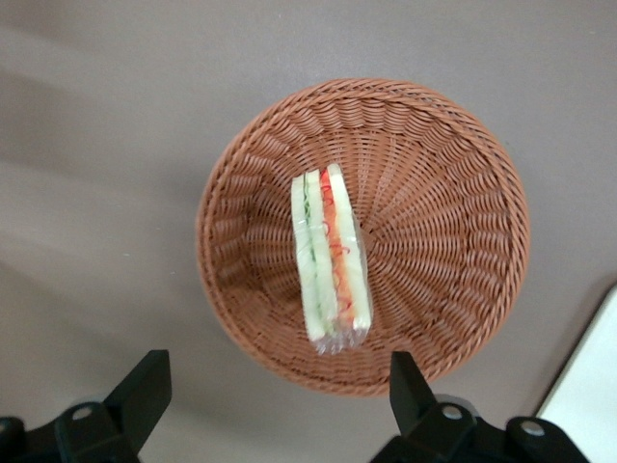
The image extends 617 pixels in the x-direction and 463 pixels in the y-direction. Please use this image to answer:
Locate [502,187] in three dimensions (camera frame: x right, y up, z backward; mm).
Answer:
(159, 40, -308)

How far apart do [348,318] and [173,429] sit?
32.4 centimetres

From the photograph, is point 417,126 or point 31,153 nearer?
point 417,126

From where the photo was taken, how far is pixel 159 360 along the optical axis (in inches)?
5.39

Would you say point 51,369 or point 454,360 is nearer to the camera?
point 454,360

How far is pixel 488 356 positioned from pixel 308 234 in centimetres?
25.9

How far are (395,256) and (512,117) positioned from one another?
170mm

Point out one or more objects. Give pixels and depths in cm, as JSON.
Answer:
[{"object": "basket", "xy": [443, 192], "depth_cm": 35.5}]

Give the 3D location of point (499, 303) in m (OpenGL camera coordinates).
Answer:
(0.169, -0.060, -0.333)

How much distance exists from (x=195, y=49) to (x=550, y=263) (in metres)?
0.410

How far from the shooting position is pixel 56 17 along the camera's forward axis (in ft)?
1.141

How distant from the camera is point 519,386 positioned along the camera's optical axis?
1.368 feet

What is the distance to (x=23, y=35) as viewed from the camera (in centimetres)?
35.3

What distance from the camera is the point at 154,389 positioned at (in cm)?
13.4

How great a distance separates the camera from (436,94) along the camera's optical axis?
0.295m

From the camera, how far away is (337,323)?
27.1 cm

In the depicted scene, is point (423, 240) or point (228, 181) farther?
point (423, 240)

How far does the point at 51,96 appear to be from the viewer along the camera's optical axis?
36.6cm
